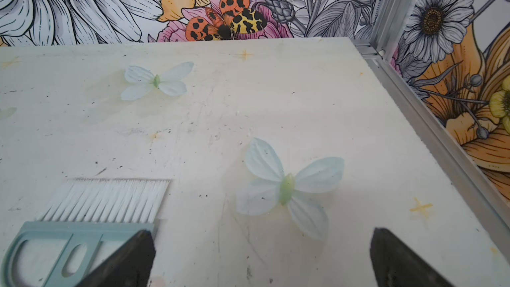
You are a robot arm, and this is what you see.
**Estimate how much forward motion is left before the fingertips draw level with the hand brush. (in cm)**
Something like 8.2 centimetres.

**So is the hand brush left of the fingers, or right of them?**
Left for the hand brush.

